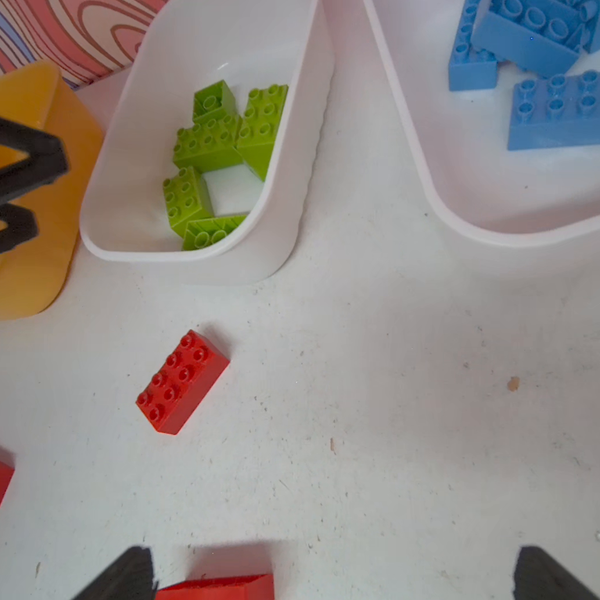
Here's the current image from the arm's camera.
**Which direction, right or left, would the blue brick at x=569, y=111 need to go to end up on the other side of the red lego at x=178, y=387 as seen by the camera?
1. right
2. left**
2

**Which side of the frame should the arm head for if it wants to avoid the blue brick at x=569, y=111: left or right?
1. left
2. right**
1

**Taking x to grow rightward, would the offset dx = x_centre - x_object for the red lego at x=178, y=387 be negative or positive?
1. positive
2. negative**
1

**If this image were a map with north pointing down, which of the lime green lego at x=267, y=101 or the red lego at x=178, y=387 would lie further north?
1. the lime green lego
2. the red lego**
2

